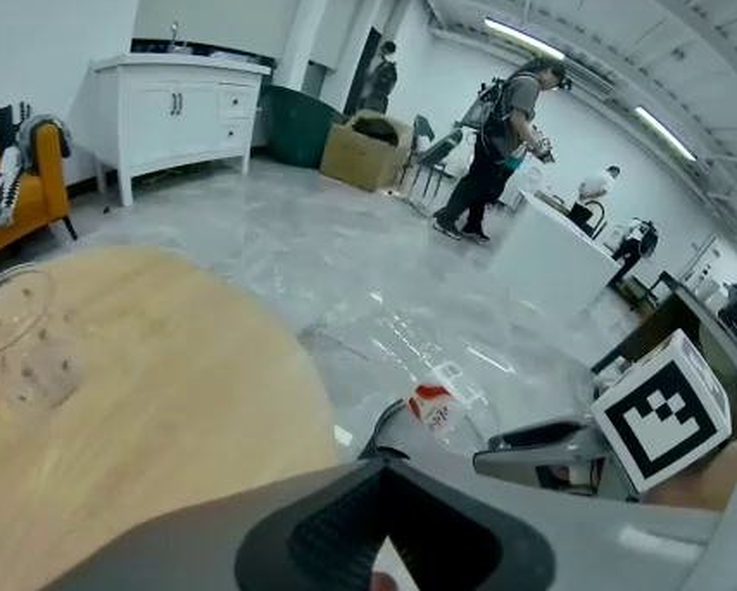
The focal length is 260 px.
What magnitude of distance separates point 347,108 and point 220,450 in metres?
4.13

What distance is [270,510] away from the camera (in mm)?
60

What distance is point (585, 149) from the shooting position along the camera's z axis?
3672 millimetres

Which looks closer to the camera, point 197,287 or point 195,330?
point 195,330

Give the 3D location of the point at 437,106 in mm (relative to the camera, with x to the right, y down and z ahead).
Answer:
(1202, -3519, 4298)

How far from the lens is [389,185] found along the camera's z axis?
8.911ft

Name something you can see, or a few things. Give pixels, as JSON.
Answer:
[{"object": "clear glass", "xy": [16, 344]}, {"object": "round wooden table", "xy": [35, 455]}]

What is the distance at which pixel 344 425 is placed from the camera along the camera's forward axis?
655 mm

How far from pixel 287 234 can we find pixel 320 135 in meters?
1.43

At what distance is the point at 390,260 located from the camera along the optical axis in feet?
4.77

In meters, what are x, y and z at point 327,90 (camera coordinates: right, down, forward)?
(-0.563, -2.702, 3.068)

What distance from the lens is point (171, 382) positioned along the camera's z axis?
191 millimetres

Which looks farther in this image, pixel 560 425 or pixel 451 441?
pixel 451 441

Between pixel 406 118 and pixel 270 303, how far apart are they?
4.88 meters

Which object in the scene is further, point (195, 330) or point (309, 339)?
point (309, 339)

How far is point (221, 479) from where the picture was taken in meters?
0.15

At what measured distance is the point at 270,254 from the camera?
3.838ft

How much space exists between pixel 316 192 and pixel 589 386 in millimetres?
2239
